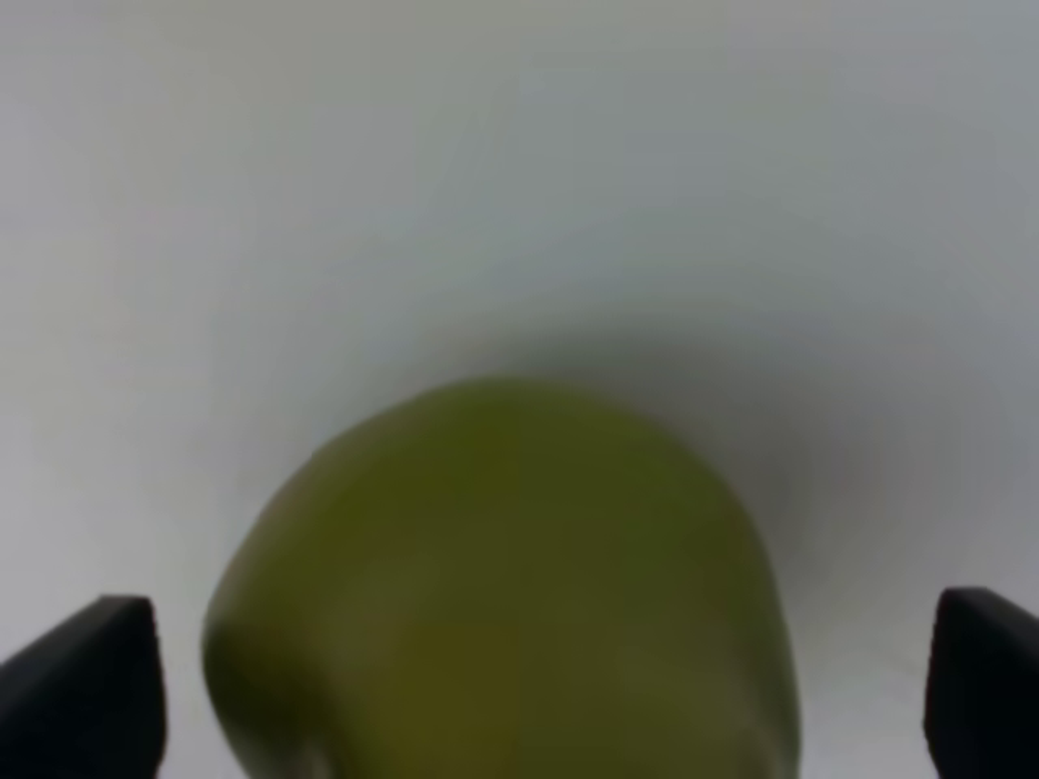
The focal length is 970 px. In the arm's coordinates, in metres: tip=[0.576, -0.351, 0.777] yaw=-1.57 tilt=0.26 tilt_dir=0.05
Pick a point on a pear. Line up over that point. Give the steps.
Pear: pixel (504, 585)
Where the gripper would land: (555, 648)
Gap right in the picture ≈ -0.006 m
Gap up in the picture ≈ 0.012 m
Picture right, in the arm's axes = (cos(yaw), sin(yaw)) = (cos(-1.57), sin(-1.57)) = (0.001, -1.000)
Picture up, in the arm's axes = (-sin(yaw), cos(yaw)) = (1.000, 0.001)
Move = gap right · picture right + gap up · picture up = -0.006 · (0.001, -1.000) + 0.012 · (1.000, 0.001) = (0.012, 0.006) m
New position = tip + move = (0.576, -0.351) + (0.012, 0.006) = (0.588, -0.345) m
Length of the move = √(0.012² + 0.006²) = 0.013 m
Lined up before moving (within 0.02 m)? 0.013 < 0.02, so yes
